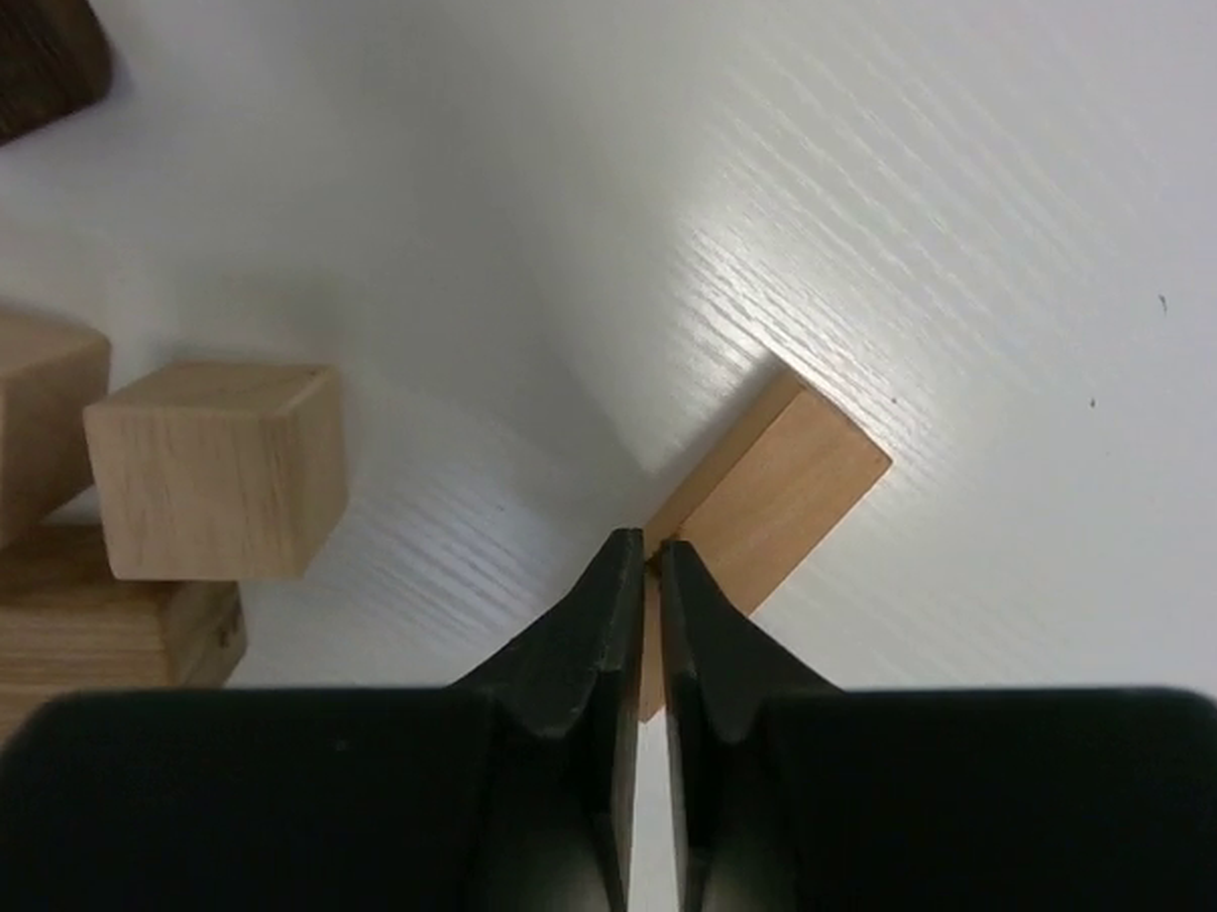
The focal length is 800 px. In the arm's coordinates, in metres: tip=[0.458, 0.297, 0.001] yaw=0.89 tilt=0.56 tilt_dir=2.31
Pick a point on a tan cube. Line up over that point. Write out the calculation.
Tan cube: pixel (77, 630)
Where the gripper would land: (639, 521)
Gap right in the image: about -0.095 m
Gap up in the image: about -0.004 m
Image right, in the arm's axes = (cos(yaw), sin(yaw)) = (cos(0.89), sin(0.89)) = (0.629, 0.777)
Image up, in the arm's axes = (-sin(yaw), cos(yaw)) = (-0.777, 0.629)
Move = gap right * image right + gap up * image up = -0.095 * (0.629, 0.777) + (-0.004) * (-0.777, 0.629) = (-0.057, -0.076) m
Target = tip + move = (0.458, 0.297) + (-0.057, -0.076) = (0.401, 0.221) m
Distance to move = sqrt((-0.057)^2 + (-0.076)^2) = 0.095 m
Lined up already (within 0.02 m)? 0.095 >= 0.02, so no
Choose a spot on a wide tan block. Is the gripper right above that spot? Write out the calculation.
Wide tan block: pixel (216, 459)
Where the gripper would land: (639, 521)
Gap right in the image: about -0.068 m
Gap up in the image: about 0.026 m
Image right, in the arm's axes = (cos(yaw), sin(yaw)) = (cos(0.89), sin(0.89)) = (0.629, 0.777)
Image up, in the arm's axes = (-sin(yaw), cos(yaw)) = (-0.777, 0.629)
Move = gap right * image right + gap up * image up = -0.068 * (0.629, 0.777) + 0.026 * (-0.777, 0.629) = (-0.063, -0.036) m
Target = tip + move = (0.458, 0.297) + (-0.063, -0.036) = (0.395, 0.261) m
Distance to move = sqrt((-0.063)^2 + (-0.036)^2) = 0.073 m
Lined up (within 0.02 m)? 0.073 >= 0.02, so no
